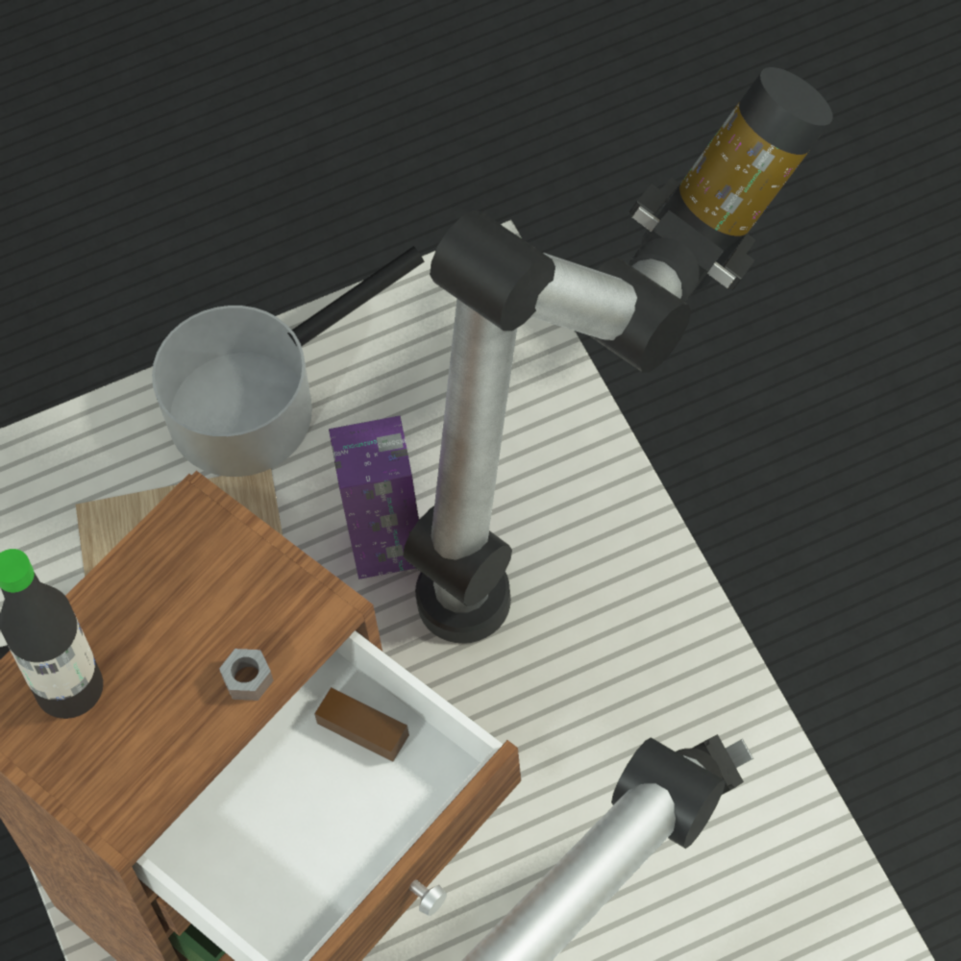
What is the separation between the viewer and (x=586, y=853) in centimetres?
208.0

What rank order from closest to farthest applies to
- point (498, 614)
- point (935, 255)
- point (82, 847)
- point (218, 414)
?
point (82, 847)
point (498, 614)
point (218, 414)
point (935, 255)

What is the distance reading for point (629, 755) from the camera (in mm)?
2599

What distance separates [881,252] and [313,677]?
1.919 metres

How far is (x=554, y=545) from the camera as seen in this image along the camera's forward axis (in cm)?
272.4

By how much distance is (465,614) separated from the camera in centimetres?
264.9

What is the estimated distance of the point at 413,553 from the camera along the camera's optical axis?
8.454 ft

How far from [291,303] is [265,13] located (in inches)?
23.22

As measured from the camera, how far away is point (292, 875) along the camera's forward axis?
2.145m

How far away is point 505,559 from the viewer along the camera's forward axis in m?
2.593

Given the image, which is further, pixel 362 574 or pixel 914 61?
pixel 914 61

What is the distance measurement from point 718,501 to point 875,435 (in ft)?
0.866

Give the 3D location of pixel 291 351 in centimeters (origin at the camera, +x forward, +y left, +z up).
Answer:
(280.1, 21.3, 14.6)

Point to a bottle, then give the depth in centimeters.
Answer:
(46, 640), 200.6 centimeters

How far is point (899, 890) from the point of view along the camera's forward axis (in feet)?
11.145

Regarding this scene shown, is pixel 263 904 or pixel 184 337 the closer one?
pixel 263 904

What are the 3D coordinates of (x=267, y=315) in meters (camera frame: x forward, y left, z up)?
(2.776, 0.238, 0.185)

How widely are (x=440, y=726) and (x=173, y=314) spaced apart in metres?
1.849
